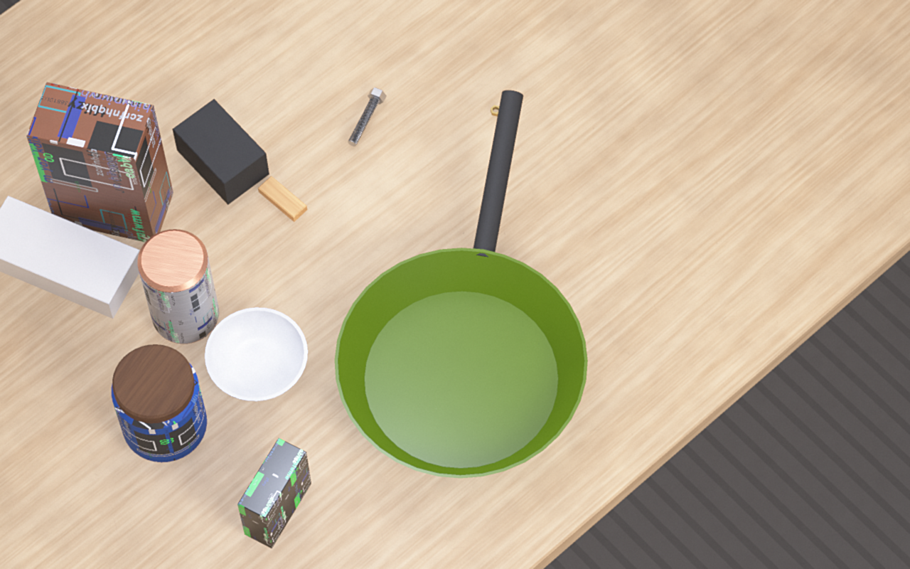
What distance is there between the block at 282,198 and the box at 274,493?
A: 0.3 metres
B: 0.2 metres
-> A
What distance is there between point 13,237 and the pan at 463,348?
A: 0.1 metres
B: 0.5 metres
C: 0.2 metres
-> B
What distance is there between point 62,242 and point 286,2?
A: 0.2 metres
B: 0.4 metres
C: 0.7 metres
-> B
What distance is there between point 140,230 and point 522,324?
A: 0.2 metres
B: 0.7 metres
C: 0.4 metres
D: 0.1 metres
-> C
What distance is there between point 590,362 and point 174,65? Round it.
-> 0.5 metres
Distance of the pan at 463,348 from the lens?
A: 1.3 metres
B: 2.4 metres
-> B
